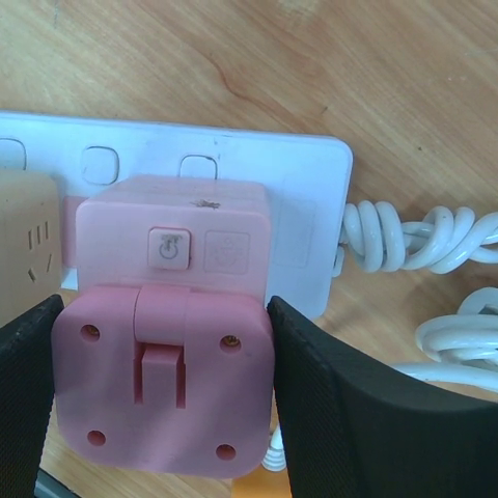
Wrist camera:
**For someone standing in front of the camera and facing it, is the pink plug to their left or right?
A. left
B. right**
B. right

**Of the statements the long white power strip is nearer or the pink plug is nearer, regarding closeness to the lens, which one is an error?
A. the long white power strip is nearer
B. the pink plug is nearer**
A. the long white power strip is nearer

